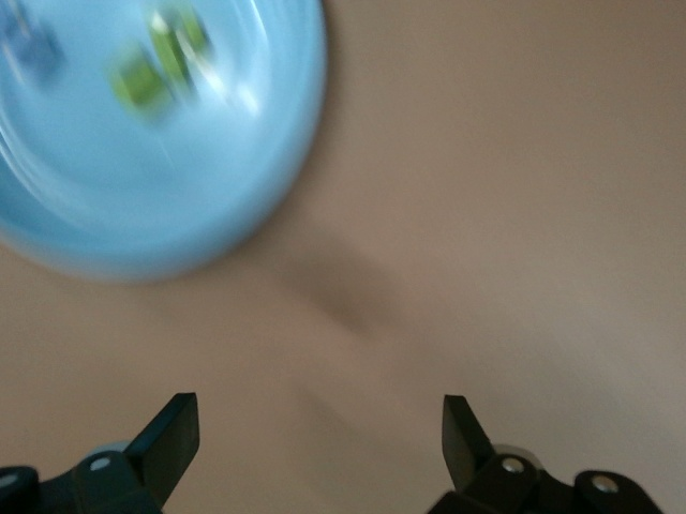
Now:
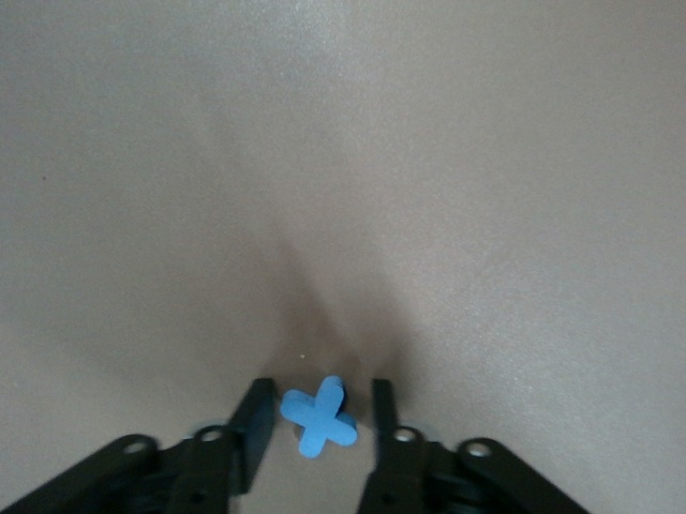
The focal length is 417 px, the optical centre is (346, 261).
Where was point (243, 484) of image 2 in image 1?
on the gripper
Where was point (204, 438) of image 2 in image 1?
on the gripper
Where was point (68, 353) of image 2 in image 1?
out of view
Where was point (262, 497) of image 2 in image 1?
out of view
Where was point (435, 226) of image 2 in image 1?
out of view
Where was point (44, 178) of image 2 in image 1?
out of view
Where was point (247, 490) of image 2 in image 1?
on the gripper
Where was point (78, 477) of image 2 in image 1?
on the gripper
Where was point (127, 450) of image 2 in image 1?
on the gripper
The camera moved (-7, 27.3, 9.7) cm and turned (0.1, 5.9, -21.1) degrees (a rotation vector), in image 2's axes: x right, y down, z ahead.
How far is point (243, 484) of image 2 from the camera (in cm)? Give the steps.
Same point in image 1: it moves with the camera, so can't triangulate
Depth ≈ 12.5 cm
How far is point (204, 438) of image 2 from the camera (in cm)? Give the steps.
Same point in image 1: it moves with the camera, so can't triangulate
Depth ≈ 11.7 cm
